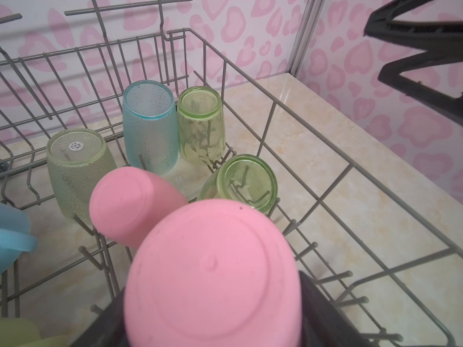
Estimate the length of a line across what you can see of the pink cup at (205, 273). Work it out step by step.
True size ≈ 6.0 cm
Edge pixels: (129, 273), (298, 273)
Size in the image = 298 − 129 = 169 px
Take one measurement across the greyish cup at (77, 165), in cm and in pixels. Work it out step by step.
True size ≈ 9.3 cm
Edge pixels: (59, 208), (92, 130)
Size in the image = √((92 − 59)² + (208 − 130)²) = 85 px
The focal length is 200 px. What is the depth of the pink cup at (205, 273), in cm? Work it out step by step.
Depth = focal length × true size ÷ size in the image = 200 × 6.0 ÷ 169 = 7.1 cm
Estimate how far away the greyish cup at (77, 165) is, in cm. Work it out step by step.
Depth = focal length × true size ÷ size in the image = 200 × 9.3 ÷ 85 = 21.9 cm
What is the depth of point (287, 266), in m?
0.070
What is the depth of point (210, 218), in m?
0.079
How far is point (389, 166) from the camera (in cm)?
42.3
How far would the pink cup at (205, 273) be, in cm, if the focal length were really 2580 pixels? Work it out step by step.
Depth = focal length × true size ÷ size in the image = 2580 × 6.0 ÷ 169 = 91.6 cm
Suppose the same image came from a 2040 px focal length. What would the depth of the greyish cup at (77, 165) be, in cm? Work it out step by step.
Depth = focal length × true size ÷ size in the image = 2040 × 9.3 ÷ 85 = 223.2 cm
